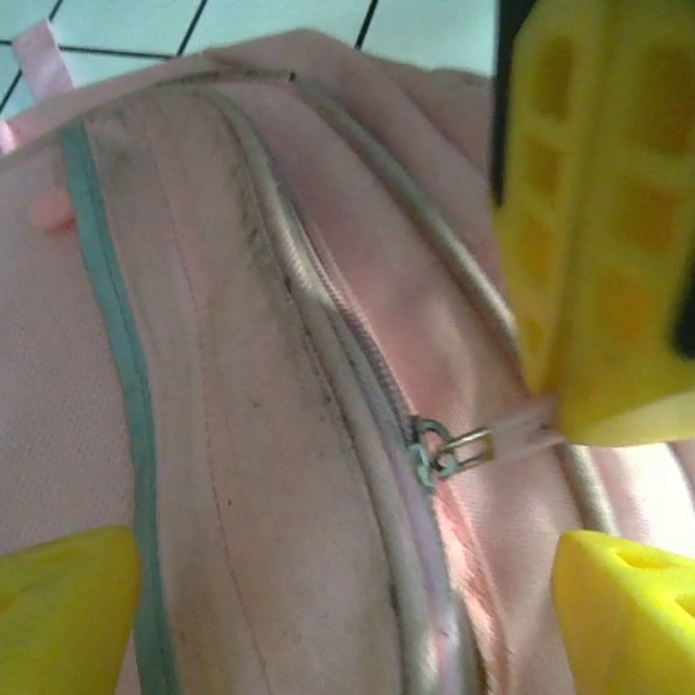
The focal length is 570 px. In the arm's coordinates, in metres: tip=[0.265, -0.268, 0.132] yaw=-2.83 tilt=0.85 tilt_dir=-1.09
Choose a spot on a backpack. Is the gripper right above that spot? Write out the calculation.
Backpack: pixel (70, 297)
Where the gripper would land: (370, 562)
Error right in the image: about -0.089 m
Error up in the image: about 0.074 m
Image right, in the arm's axes = (cos(yaw), sin(yaw)) = (cos(-2.83), sin(-2.83)) = (-0.952, -0.307)
Image up, in the arm's axes = (-sin(yaw), cos(yaw)) = (0.307, -0.952)
Move = error right * image right + error up * image up = -0.089 * (-0.952, -0.307) + 0.074 * (0.307, -0.952) = (0.107, -0.043) m
New position = tip + move = (0.265, -0.268) + (0.107, -0.043) = (0.372, -0.311) m
Distance to move = sqrt(0.107^2 + (-0.043)^2) = 0.115 m
Lined up (within 0.02 m)? 0.115 >= 0.02, so no
